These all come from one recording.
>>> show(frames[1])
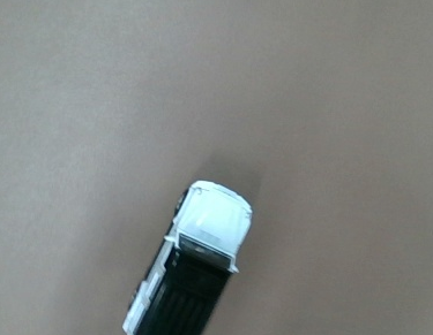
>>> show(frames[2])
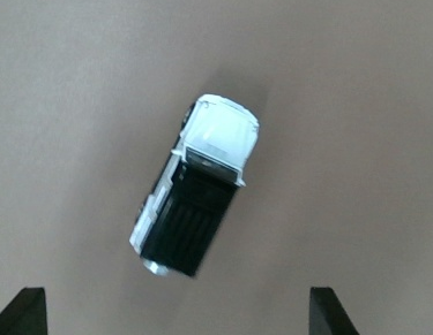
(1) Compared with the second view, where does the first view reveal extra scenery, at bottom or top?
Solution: top
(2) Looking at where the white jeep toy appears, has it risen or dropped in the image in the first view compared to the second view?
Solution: dropped
